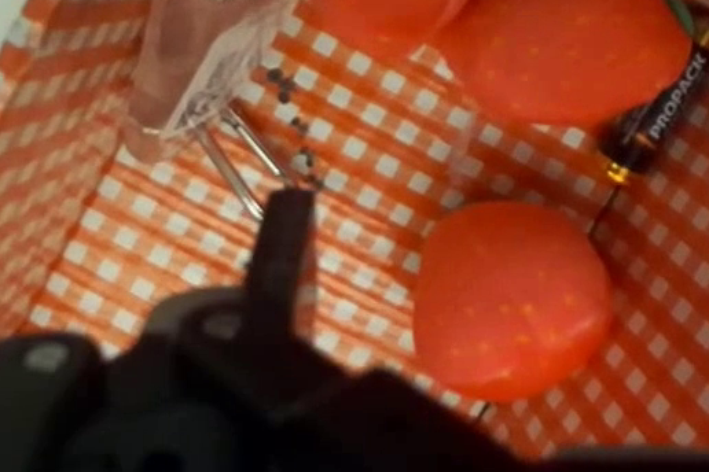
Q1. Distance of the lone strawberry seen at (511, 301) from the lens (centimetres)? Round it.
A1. 24 cm

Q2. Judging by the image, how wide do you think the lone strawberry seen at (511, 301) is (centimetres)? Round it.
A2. 5 cm

